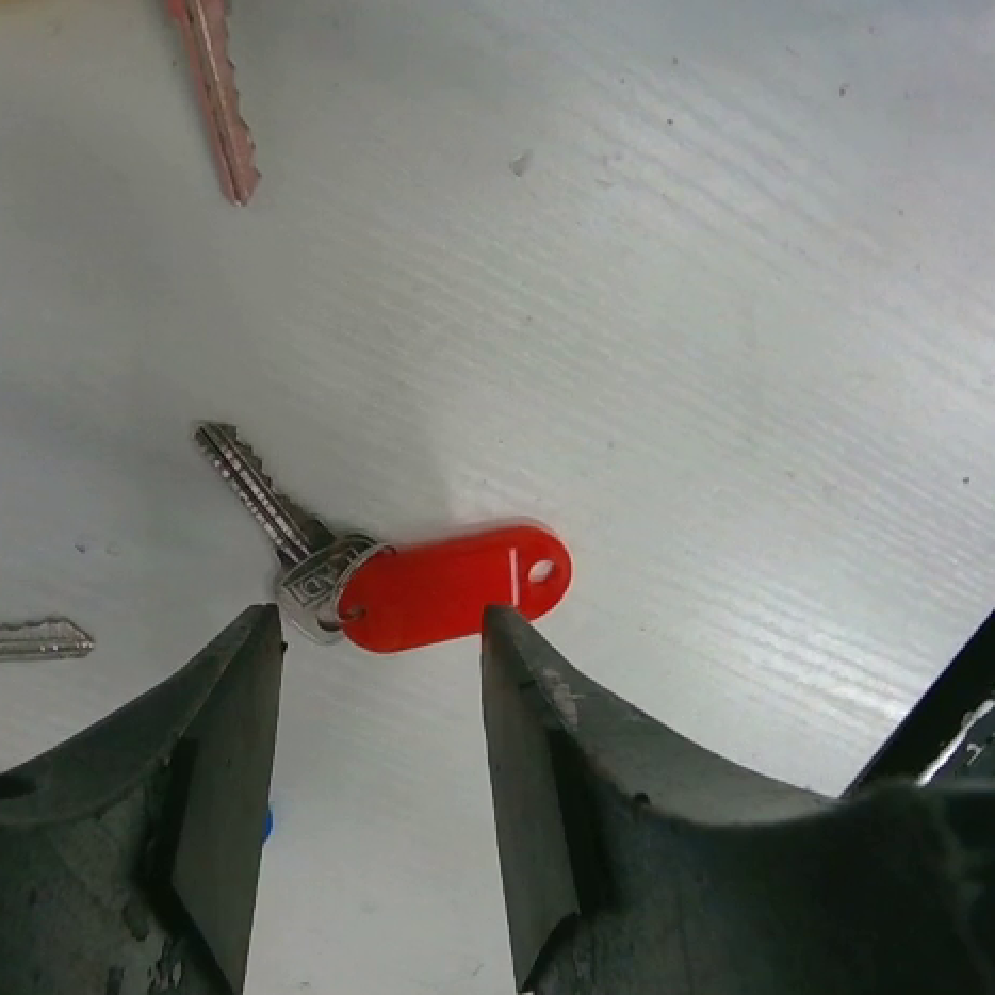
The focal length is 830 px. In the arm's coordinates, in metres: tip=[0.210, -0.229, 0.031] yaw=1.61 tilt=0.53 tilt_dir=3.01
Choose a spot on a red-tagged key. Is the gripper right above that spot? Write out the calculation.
Red-tagged key: at (422, 595)
Going straight down, the gripper lands at: (370, 580)
Error right in the image ≈ 0.010 m
Error up in the image ≈ -0.004 m
Image right, in the arm's axes = (cos(yaw), sin(yaw)) = (cos(1.61), sin(1.61)) = (-0.039, 0.999)
Image up, in the arm's axes = (-sin(yaw), cos(yaw)) = (-0.999, -0.039)
Move = error right × image right + error up × image up = 0.010 × (-0.039, 0.999) + (-0.004) × (-0.999, -0.039) = (0.004, 0.010) m
New position = tip + move = (0.210, -0.229) + (0.004, 0.010) = (0.214, -0.219) m
Length of the move = √(0.004² + 0.010²) = 0.011 m
Lined up (within 0.02 m)? 0.011 < 0.02, so yes
